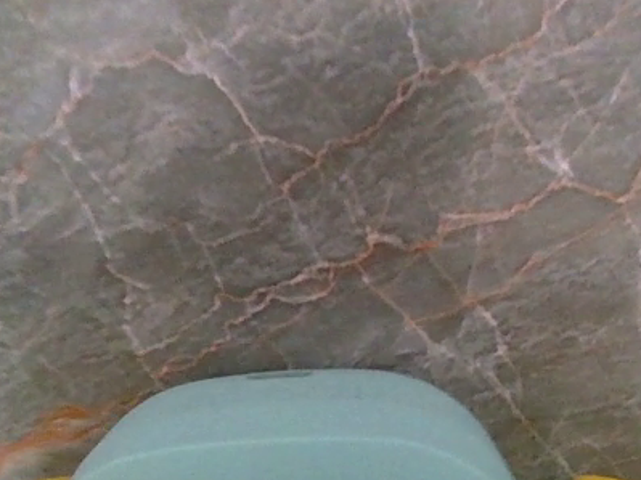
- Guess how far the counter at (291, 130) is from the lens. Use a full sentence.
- The range from the camera to the counter at (291, 130) is 0.083 meters.
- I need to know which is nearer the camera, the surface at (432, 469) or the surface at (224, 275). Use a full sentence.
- Between the surface at (224, 275) and the surface at (432, 469), the nearer to the camera turns out to be the surface at (432, 469).
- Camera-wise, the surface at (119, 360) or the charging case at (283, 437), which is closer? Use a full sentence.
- Of the surface at (119, 360) and the charging case at (283, 437), nearest the camera position is the charging case at (283, 437).
